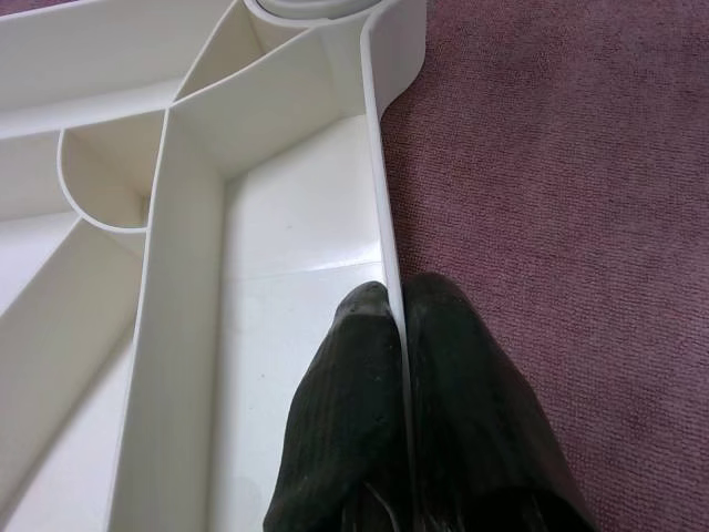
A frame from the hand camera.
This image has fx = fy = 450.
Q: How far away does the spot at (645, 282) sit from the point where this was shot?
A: The camera is 13.3 cm from the spot at (645, 282).
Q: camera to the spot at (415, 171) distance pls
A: Estimated at 16.7 cm.
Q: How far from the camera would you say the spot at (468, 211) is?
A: 15.5 cm or so.
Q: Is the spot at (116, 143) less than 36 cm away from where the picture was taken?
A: yes
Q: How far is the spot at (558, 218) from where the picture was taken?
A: It's about 14.7 cm away.
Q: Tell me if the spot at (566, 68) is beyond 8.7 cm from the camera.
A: yes
